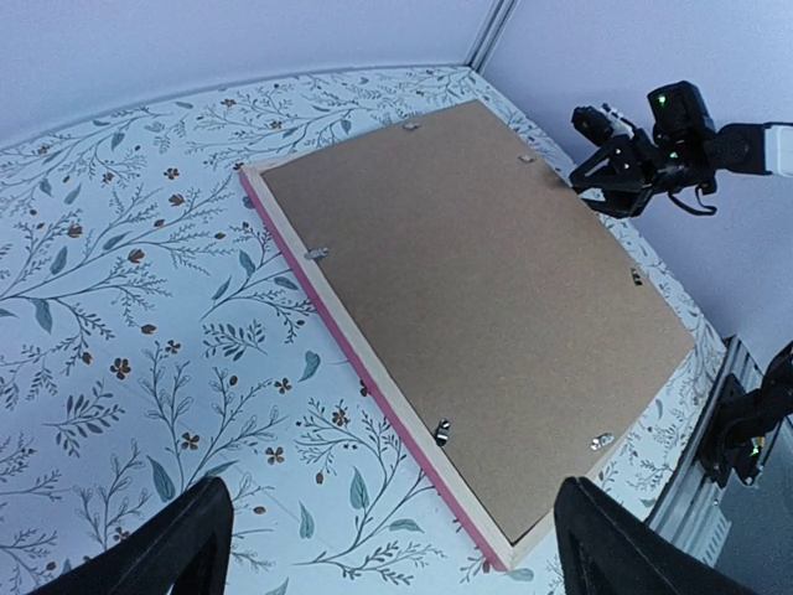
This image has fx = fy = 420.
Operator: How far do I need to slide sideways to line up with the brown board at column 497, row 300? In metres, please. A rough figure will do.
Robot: Right by 0.09 metres
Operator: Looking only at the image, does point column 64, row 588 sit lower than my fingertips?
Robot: Yes
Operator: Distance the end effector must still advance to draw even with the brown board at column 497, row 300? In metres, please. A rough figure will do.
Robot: 0.27 metres
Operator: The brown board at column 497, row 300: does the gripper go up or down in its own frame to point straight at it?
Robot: Down
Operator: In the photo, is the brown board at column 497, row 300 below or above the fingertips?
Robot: Above
